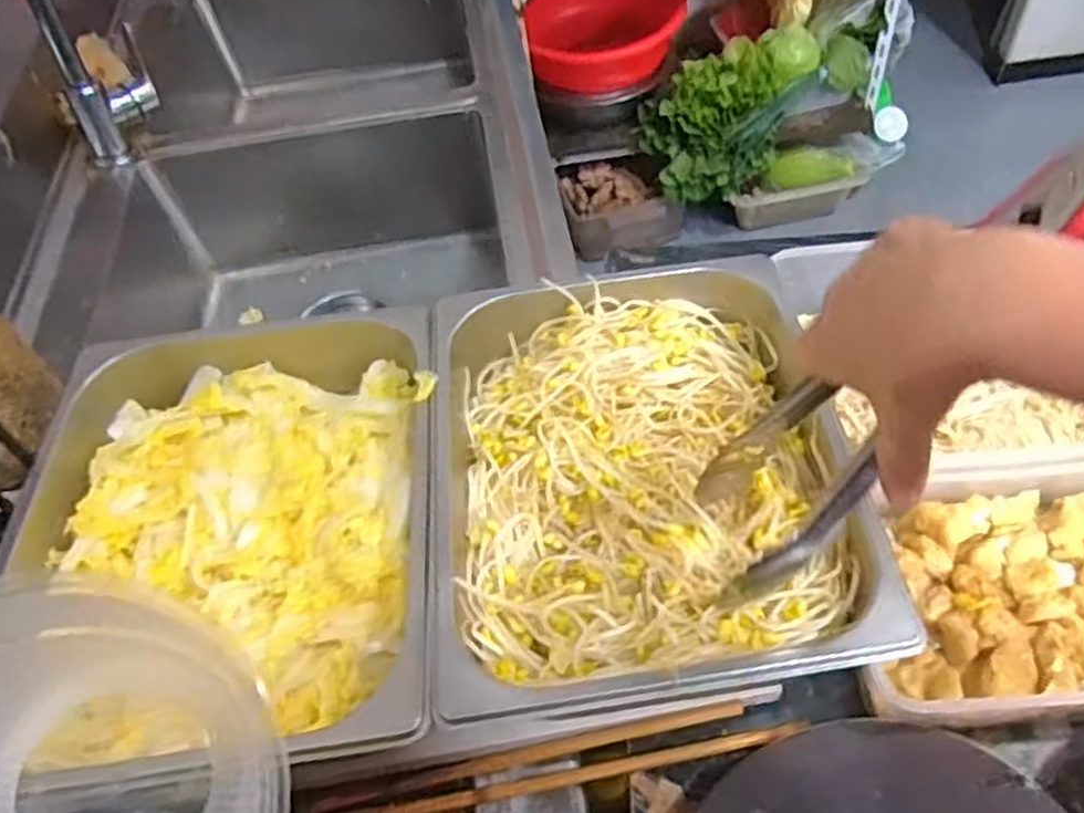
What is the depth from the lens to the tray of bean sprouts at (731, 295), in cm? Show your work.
Edge pixels: (431, 628), (922, 628)
Real size parallel to the image plane ≈ 33.1 cm
Size in the image = 922 - 431 = 491 px
Focal length ≈ 800 px
Depth = focal length · real size / size in the image = 800 · 33.1 / 491 = 53.9 cm
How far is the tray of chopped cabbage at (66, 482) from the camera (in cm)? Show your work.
Edge pixels: (304, 319), (304, 762)
Real size parallel to the image plane ≈ 28.5 cm
Size in the image = 762 - 319 = 443 px
Depth = focal length · real size / size in the image = 800 · 28.5 / 443 = 51.5 cm
